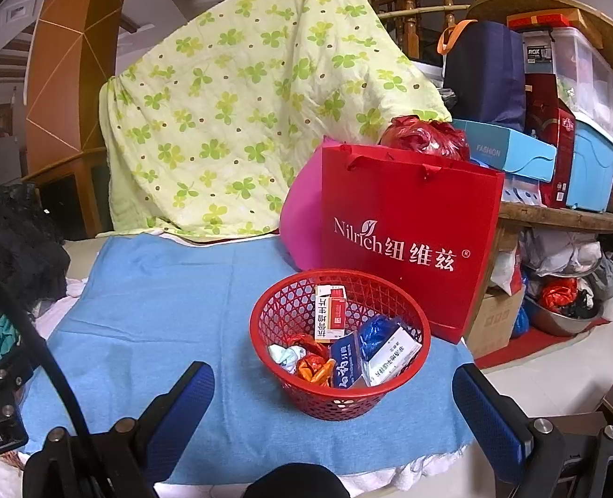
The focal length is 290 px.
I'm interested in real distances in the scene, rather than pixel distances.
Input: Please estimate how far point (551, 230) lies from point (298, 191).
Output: Approx. 100.9 cm.
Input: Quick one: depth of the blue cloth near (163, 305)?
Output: Approx. 64.6 cm.
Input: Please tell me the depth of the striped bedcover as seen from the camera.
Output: Not in frame.
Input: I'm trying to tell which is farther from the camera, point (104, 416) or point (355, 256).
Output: Point (355, 256).
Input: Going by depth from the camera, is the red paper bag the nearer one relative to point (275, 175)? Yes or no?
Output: Yes.
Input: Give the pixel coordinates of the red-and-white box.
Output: (330, 312)
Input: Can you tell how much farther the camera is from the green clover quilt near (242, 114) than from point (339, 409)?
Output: Approx. 82.2 cm.
